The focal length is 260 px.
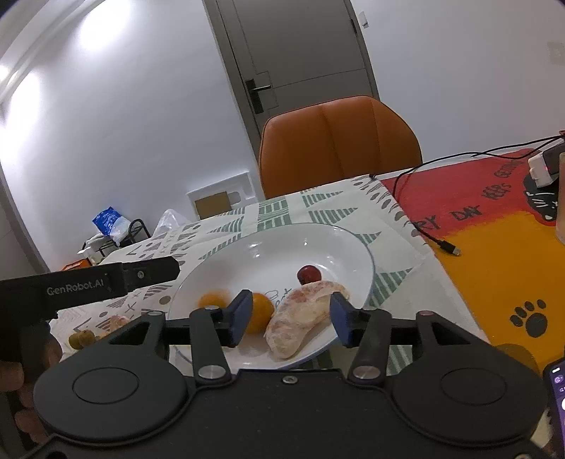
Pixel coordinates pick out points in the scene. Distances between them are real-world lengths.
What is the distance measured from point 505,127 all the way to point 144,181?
2082 millimetres

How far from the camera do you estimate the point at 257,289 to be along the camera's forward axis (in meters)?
0.291

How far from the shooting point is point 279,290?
0.279 metres

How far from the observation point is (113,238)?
1.633 meters

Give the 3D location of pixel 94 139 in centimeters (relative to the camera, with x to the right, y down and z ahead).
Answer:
(-150.9, -71.9, 151.6)

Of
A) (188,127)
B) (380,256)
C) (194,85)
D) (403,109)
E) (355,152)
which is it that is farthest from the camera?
(188,127)

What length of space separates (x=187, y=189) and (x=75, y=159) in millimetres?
1093

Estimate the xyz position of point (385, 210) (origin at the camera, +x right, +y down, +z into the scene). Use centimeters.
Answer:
(12.9, -3.1, 34.2)

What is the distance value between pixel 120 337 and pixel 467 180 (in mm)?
501

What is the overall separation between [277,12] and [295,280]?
1.723 m

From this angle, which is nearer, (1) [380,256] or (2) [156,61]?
(1) [380,256]

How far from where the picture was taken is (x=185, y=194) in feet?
5.783

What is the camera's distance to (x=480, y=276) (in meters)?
0.211

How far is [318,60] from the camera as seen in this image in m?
1.386

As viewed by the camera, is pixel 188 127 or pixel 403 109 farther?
pixel 188 127

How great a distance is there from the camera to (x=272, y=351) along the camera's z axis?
200 mm

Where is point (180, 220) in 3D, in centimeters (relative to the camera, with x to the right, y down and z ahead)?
(-74.5, -8.8, 167.9)

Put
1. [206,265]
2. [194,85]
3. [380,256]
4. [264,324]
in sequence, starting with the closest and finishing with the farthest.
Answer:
[264,324] < [380,256] < [206,265] < [194,85]

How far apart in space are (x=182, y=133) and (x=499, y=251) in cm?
178.6

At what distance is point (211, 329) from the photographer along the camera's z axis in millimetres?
78

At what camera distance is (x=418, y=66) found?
901 millimetres

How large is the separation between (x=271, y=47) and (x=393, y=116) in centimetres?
111.9

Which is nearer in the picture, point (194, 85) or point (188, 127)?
point (194, 85)
